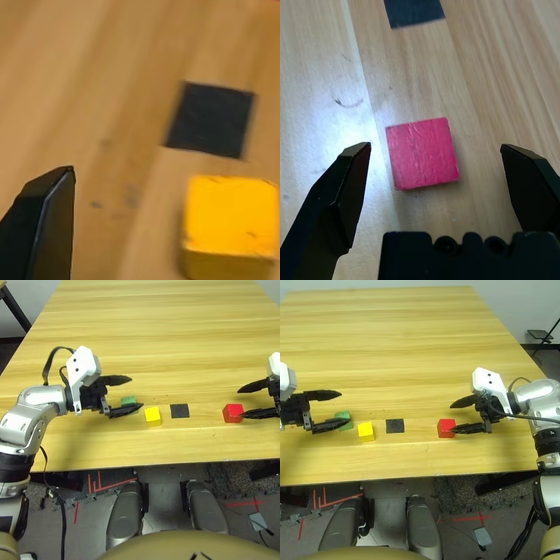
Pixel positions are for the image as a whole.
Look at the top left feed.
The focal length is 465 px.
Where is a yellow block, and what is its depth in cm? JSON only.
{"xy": [232, 230], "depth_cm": 20.6}
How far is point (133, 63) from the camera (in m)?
0.325
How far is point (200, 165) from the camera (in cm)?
27.0
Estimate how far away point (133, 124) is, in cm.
29.3
